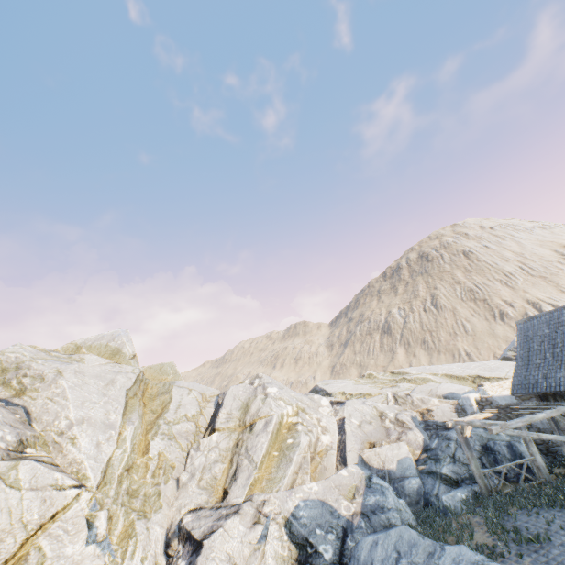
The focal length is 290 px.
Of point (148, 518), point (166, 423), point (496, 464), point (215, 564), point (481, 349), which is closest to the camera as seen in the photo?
point (215, 564)

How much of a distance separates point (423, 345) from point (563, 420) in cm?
5961

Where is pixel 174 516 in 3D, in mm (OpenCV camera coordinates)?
(-4443, 9679, 12207)

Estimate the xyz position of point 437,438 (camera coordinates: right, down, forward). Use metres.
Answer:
(8.44, 8.55, 16.06)

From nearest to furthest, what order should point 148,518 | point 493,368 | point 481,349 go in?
point 148,518
point 493,368
point 481,349

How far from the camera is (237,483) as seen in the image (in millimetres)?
12753

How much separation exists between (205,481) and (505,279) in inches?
3062

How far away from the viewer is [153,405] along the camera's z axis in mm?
17652

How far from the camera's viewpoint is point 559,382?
11614 mm

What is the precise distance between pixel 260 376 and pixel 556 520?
14406 millimetres

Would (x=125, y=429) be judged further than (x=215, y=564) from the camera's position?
Yes

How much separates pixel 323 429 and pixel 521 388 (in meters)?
9.45

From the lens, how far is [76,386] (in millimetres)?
14657

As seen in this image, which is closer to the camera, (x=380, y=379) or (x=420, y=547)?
(x=420, y=547)

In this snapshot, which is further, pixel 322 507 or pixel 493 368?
pixel 493 368

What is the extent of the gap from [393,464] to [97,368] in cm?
1647

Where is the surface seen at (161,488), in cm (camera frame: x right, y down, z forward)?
(-536, 916, 1314)

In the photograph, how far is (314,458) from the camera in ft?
48.7

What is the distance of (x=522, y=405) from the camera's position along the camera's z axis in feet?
40.1

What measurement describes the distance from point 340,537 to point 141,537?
7.46 m

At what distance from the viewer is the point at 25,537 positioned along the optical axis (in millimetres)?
9733

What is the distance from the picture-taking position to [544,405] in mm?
11320

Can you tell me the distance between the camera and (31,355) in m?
15.9
